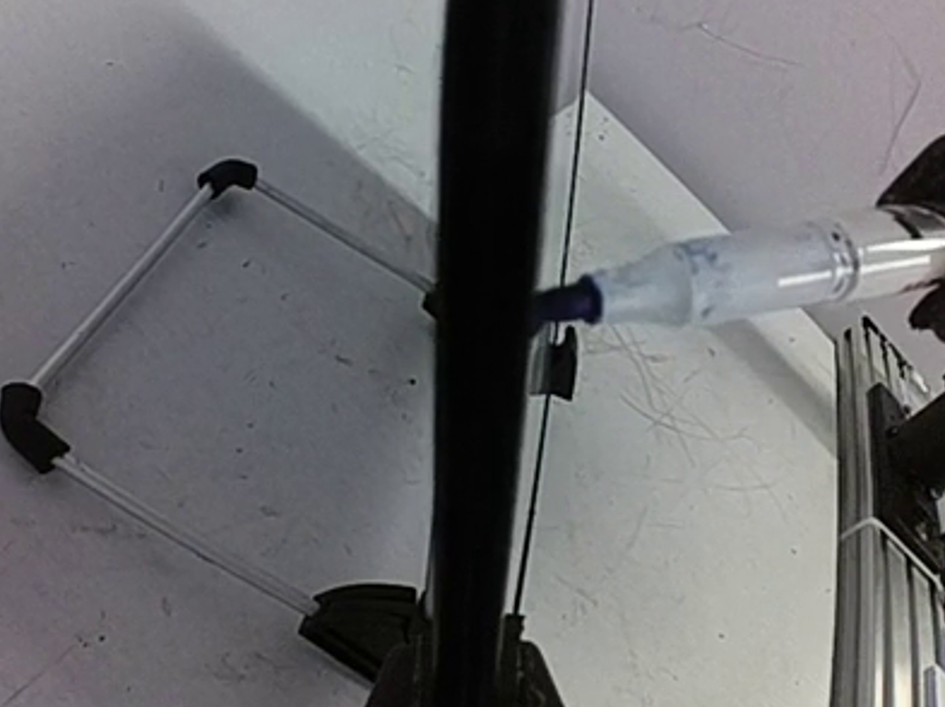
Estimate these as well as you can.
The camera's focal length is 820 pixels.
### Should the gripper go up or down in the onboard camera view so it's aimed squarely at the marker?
Up.

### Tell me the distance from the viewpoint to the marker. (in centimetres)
8.4 cm.

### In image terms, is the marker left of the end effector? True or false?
False.

